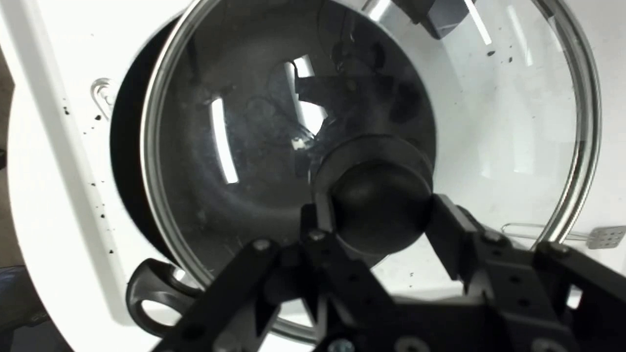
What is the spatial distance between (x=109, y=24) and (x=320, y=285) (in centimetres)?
33.8

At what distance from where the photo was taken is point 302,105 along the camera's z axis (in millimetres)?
229

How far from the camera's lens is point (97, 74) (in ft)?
1.136

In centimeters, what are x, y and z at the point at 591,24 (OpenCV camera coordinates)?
(25.5, -14.1, 33.0)

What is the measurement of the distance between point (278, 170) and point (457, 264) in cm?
12.9

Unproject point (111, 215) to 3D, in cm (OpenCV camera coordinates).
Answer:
(-23.0, 4.3, 40.8)

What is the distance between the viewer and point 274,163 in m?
0.233

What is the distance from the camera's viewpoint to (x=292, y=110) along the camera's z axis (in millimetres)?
230

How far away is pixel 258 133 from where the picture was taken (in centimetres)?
23.2

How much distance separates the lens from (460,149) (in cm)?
38.3

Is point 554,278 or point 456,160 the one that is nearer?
point 554,278

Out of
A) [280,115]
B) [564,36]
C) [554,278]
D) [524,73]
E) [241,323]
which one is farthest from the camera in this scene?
[524,73]

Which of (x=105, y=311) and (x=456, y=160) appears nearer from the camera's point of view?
(x=456, y=160)

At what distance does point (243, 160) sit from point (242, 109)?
1.29 inches

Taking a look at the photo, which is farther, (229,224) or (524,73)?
(524,73)

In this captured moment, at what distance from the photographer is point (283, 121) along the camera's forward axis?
23.1cm

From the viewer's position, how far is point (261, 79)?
0.741 feet

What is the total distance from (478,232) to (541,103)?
0.992 ft

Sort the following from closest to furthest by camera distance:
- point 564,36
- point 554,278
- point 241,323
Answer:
point 241,323
point 554,278
point 564,36

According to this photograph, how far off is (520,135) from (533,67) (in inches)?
2.68

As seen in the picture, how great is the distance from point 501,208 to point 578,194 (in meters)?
0.220

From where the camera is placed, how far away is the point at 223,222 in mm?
238

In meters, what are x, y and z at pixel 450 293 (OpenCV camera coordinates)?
(0.172, 0.146, 0.452)
